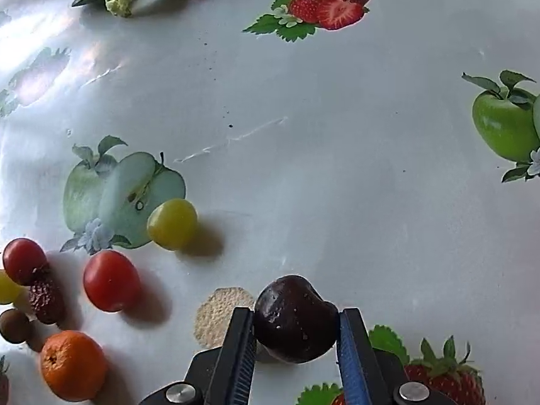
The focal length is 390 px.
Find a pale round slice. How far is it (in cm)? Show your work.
Location: (214, 310)
Opposite edges: (197, 340), (242, 288)
Span in pixels = √((242 - 197)² + (340 - 288)²) = 69 px
True span ≈ 2.9 cm
Distance from the camera = focal length × true span / span in pixels = 390 × 2.9 / 69 = 16.4 cm
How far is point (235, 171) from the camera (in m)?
0.206
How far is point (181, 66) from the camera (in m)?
0.248
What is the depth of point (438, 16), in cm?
22.4
